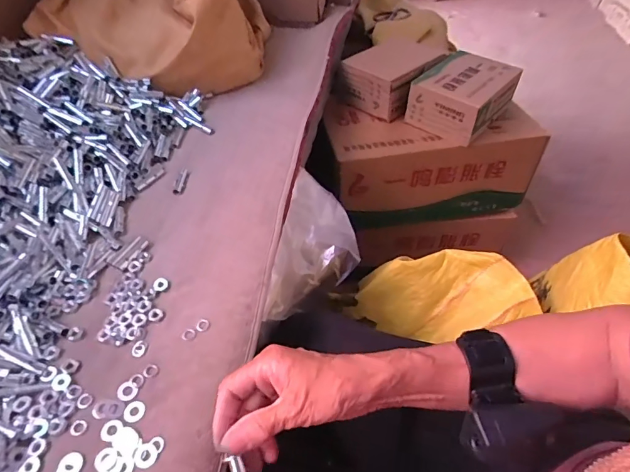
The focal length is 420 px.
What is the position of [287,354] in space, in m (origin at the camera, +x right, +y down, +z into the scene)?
(-0.022, 0.092, 0.327)

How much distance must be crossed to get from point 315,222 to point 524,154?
0.442 meters

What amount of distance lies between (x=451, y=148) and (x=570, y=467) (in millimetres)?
501

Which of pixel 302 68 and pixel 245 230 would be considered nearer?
pixel 245 230

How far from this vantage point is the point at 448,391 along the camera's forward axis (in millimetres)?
330

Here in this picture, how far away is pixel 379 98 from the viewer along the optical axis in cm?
74.9

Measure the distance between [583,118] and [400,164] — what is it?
0.957 metres

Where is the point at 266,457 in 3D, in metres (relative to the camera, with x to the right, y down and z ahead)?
(-0.036, 0.167, 0.320)

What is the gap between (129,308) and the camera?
1.381 ft

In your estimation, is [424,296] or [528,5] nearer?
[424,296]

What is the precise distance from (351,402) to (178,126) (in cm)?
47.2

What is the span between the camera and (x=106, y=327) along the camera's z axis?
0.406m

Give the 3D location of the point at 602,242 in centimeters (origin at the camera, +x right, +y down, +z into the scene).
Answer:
(34.5, 0.8, 50.9)

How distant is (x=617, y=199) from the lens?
1.120 meters

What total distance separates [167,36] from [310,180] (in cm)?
28.9

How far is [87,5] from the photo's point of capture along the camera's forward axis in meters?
0.620

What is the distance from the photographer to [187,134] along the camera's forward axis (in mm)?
608

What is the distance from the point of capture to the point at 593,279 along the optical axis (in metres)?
0.507

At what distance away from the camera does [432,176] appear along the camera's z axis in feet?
2.474

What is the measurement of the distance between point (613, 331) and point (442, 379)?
0.454 ft

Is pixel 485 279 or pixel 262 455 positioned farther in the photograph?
pixel 485 279

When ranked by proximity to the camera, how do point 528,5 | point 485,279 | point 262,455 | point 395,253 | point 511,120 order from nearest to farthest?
1. point 262,455
2. point 485,279
3. point 511,120
4. point 395,253
5. point 528,5

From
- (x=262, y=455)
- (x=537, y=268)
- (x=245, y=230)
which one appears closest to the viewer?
(x=262, y=455)
